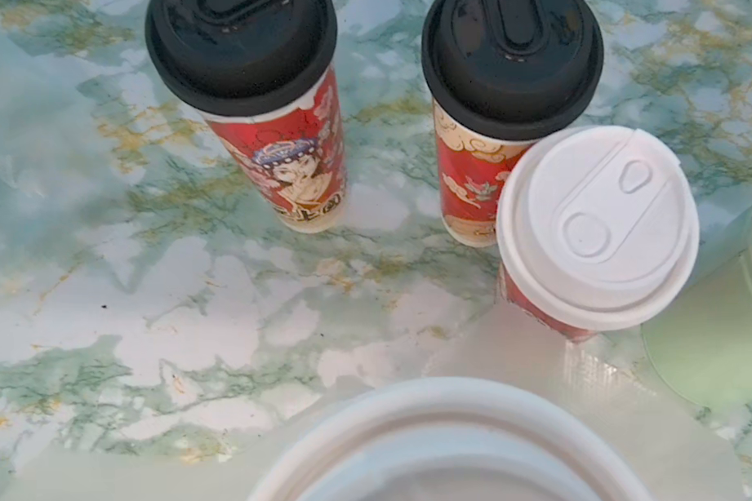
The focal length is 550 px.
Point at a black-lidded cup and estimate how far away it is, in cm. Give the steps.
Position in the image: (241, 15)
Endpoints: (210, 127), (336, 19)
Span in the image = sqrt((336 - 210)^2 + (127 - 19)^2) = 166 px
Physical span: about 7.8 cm
Depth = focal length * physical span / span in the image = 550 * 7.8 / 166 = 25.8 cm
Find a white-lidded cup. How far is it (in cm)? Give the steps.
Position in the image: (600, 226)
Endpoints: (588, 128), (607, 330)
Span in the image = sqrt((607 - 588)^2 + (330 - 128)^2) = 203 px
Physical span: about 8.6 cm
Depth = focal length * physical span / span in the image = 550 * 8.6 / 203 = 23.3 cm
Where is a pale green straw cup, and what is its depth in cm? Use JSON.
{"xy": [736, 345], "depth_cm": 30.5}
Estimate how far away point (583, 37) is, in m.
0.261
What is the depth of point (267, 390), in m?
0.385
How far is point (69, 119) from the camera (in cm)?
43.2
